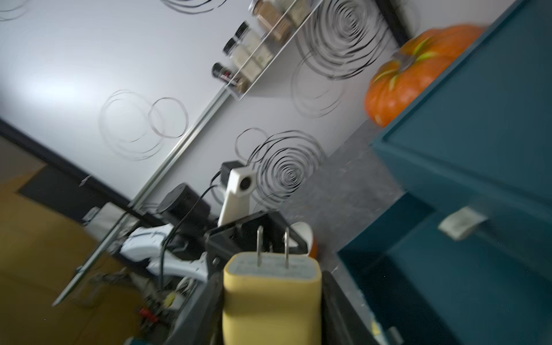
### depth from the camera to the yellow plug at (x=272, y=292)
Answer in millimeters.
76 millimeters

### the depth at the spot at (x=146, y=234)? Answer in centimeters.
41.2 centimeters

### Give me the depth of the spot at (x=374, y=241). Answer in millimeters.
256 millimeters

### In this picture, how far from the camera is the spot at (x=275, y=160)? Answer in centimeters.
73.2 centimeters

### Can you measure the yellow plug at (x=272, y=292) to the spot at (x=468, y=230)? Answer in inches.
6.0 inches

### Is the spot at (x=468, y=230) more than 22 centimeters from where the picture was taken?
no

